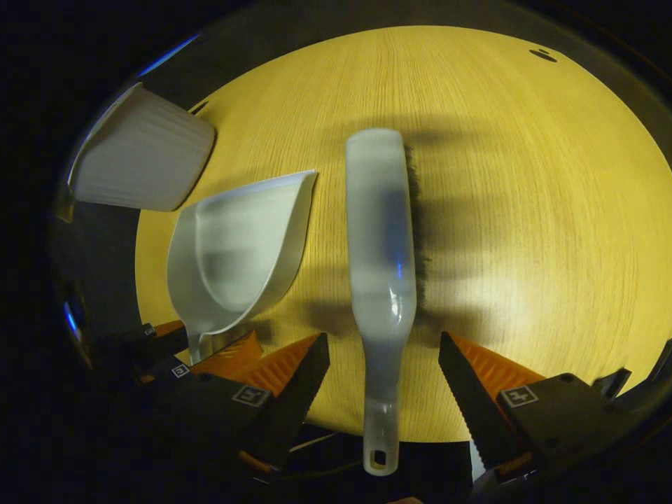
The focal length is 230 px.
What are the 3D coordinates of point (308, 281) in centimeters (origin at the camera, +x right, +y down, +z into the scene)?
(-2.3, 2.7, 17.9)

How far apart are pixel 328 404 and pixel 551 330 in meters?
0.21

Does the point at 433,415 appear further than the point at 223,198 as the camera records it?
No

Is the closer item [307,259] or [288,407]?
[288,407]

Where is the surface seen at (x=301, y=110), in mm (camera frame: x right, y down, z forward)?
(-48, -179, 203)

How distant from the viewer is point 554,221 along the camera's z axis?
0.10m

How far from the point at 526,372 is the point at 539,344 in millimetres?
75

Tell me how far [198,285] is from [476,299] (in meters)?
0.27

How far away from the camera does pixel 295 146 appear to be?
0.648ft

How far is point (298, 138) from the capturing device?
0.20 m

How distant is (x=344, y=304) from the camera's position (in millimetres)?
165

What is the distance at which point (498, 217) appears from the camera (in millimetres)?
123

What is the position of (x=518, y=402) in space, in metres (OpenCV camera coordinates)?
(0.061, 0.062, 0.041)

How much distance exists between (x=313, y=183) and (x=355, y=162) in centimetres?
5.5

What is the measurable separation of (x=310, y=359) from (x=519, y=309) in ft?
0.48

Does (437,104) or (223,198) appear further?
(223,198)

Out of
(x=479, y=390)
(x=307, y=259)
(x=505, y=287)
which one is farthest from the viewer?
(x=307, y=259)

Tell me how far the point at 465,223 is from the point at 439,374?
0.13 meters

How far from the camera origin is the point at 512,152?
11.8 centimetres

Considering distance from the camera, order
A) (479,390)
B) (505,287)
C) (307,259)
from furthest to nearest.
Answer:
(307,259) → (505,287) → (479,390)

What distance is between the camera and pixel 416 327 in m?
0.14

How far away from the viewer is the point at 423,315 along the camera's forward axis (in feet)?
0.46

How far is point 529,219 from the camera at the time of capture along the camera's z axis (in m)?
0.11
